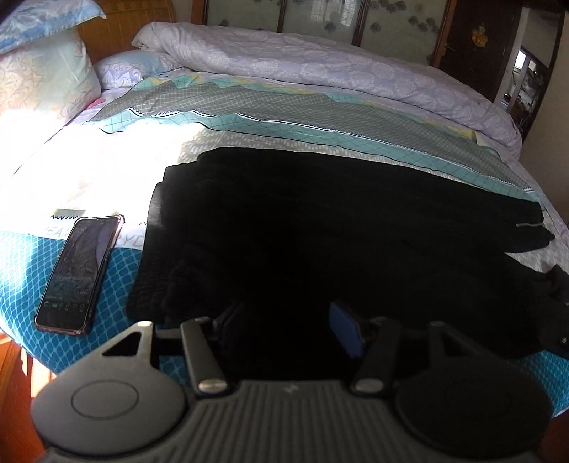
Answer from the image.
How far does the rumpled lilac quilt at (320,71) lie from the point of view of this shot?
859 millimeters.
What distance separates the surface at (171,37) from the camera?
782 millimeters.
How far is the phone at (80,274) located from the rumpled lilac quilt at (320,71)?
1006 millimeters.
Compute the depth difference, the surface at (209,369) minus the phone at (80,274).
-147 millimeters.
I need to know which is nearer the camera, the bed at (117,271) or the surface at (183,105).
The bed at (117,271).
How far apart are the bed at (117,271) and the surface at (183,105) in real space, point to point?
490 millimeters.
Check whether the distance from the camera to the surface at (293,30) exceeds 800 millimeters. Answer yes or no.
Yes.
